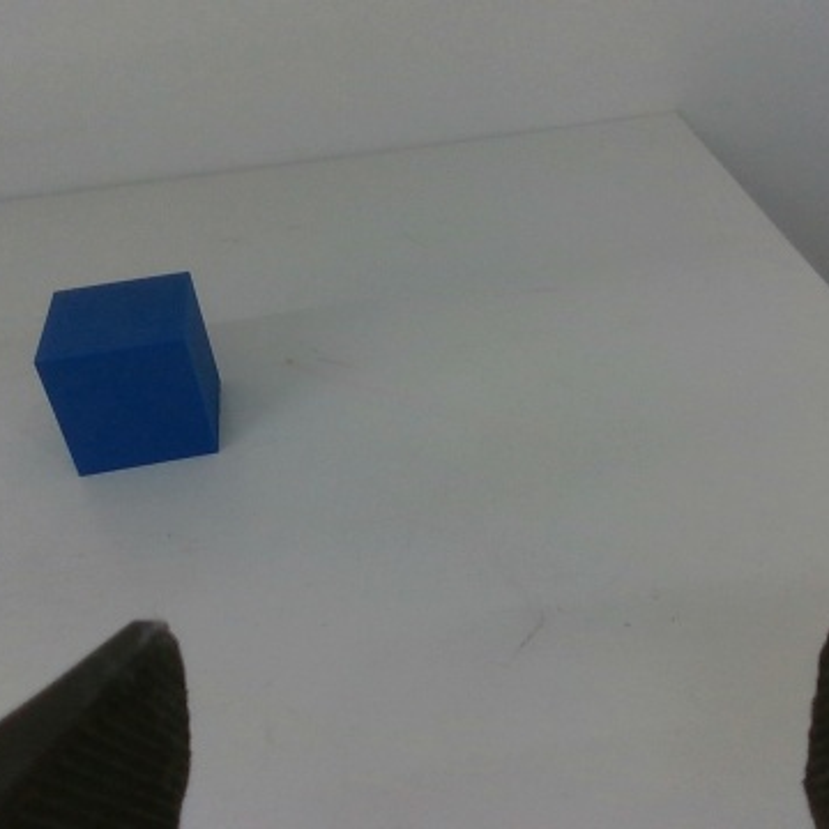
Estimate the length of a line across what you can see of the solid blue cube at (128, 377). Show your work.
Actual span ~ 6.9 cm
Endpoints: (112, 284), (143, 463)
Apparent span = sqrt((143 - 112)**2 + (463 - 284)**2) = 182 px
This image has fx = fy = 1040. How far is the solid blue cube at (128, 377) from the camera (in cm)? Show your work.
Distance from the camera = focal length * actual span / apparent span = 1040 * 6.9 / 182 = 39.4 cm
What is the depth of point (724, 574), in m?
0.316
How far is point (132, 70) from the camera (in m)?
0.582
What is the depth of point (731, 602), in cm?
30.7
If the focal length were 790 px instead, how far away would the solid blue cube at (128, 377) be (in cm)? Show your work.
Distance from the camera = focal length * actual span / apparent span = 790 * 6.9 / 182 = 30.0 cm
